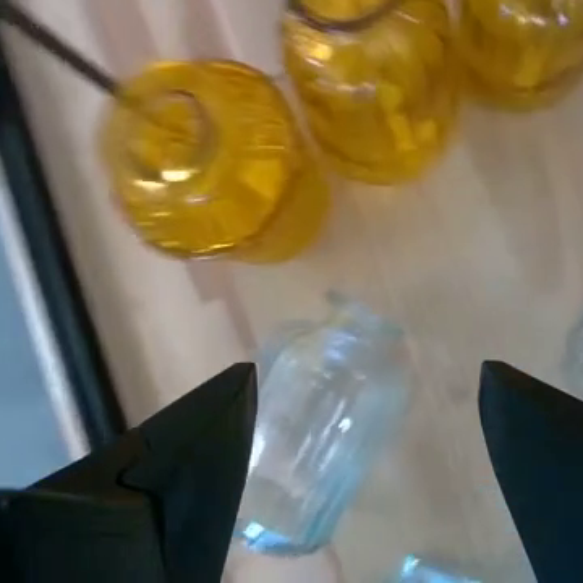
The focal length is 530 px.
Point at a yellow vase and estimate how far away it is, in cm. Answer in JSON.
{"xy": [221, 191], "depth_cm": 16.7}
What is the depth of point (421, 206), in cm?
24.0
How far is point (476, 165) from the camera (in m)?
0.236
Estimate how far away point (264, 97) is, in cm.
17.6
